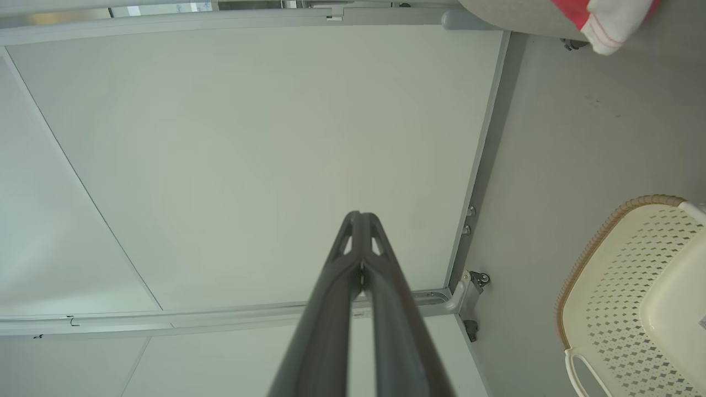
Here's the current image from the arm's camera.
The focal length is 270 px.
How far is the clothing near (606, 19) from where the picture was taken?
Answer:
Estimated at 165 mm.
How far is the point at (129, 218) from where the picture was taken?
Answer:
Estimated at 876 mm.
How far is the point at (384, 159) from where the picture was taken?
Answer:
Estimated at 829 mm.
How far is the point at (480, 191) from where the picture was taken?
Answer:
Estimated at 970 mm.
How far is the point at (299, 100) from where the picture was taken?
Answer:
Estimated at 718 mm.
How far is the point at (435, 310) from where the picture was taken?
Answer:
Estimated at 1091 mm.
